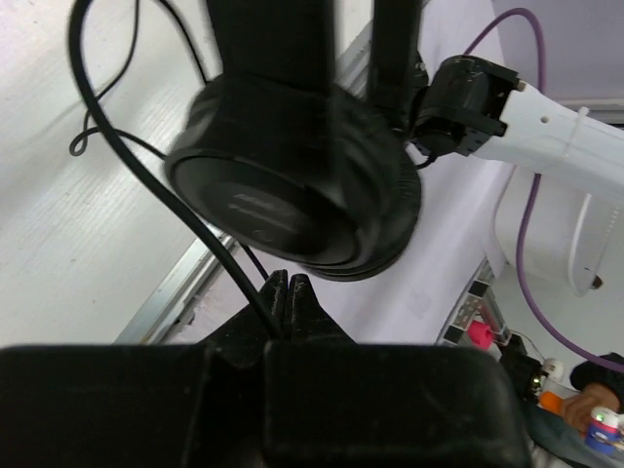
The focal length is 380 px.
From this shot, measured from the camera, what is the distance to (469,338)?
797mm

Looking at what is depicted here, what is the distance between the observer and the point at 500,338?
89.9 centimetres

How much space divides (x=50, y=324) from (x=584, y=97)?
2.560 ft

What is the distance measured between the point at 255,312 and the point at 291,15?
6.9 cm

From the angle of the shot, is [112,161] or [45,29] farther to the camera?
[112,161]

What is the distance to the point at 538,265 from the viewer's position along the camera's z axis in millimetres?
734

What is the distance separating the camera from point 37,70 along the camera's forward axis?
24.5 cm

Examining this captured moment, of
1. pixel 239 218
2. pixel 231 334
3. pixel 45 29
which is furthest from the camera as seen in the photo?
pixel 45 29

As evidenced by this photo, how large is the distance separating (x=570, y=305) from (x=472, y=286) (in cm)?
161.7

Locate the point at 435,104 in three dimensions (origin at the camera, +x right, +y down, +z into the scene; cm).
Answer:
(12.1, -12.3, 35.2)

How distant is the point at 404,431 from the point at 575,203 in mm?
766

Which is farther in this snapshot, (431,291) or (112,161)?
(431,291)

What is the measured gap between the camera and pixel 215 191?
0.101 m

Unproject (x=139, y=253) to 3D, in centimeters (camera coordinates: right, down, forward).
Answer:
(-13.7, 1.3, 31.6)

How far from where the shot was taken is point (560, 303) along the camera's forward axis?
6.569 feet

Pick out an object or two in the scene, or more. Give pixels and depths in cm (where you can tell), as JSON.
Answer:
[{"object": "thin black cord", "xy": [147, 179]}, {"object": "earcups", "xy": [293, 179], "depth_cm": 8.9}]

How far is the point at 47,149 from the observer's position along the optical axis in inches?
10.15

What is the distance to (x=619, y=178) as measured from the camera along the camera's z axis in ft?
1.123
